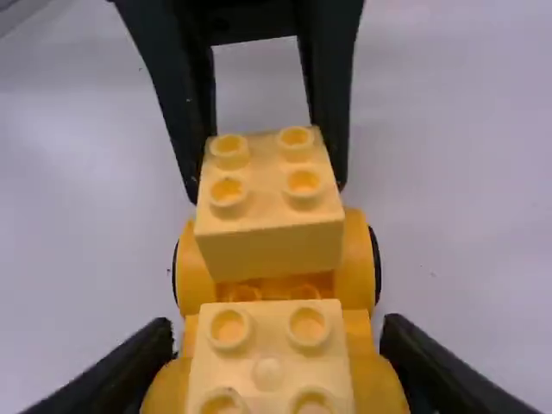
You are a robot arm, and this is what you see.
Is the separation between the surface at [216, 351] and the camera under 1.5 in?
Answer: no
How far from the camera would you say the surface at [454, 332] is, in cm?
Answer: 10.8
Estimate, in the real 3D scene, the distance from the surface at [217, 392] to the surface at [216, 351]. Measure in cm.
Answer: 0.9
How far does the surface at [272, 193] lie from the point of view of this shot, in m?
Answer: 0.079
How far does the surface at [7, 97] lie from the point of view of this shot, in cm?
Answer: 24.7
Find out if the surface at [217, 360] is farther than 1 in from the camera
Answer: yes
